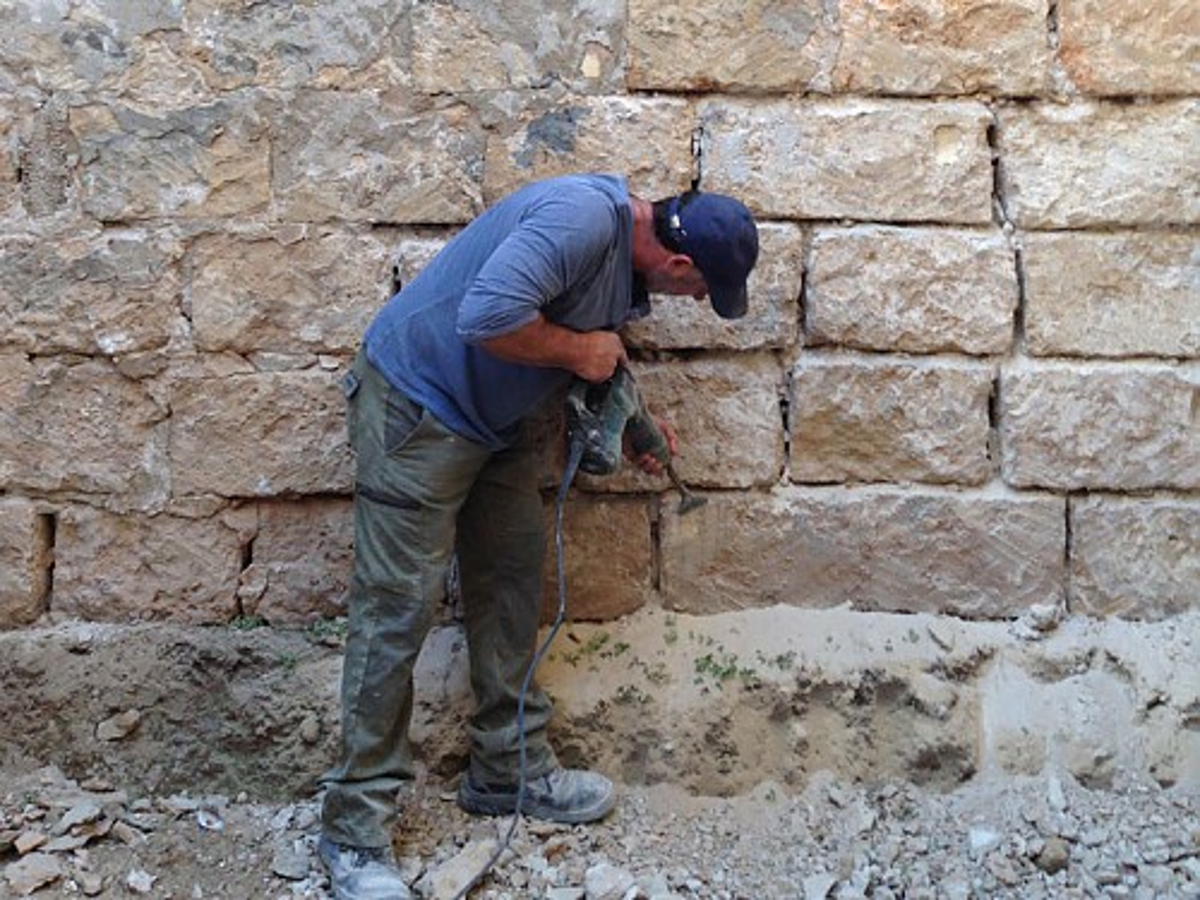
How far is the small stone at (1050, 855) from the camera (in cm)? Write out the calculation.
Opposite edges: (1052, 837), (1052, 874)
Real size ≈ 9.0 cm
Size in pixels = 874 - 837 = 37 px
Focal length ≈ 1290 px
Depth = focal length × real size / size in pixels = 1290 × 9.0 / 37 = 313.8 cm
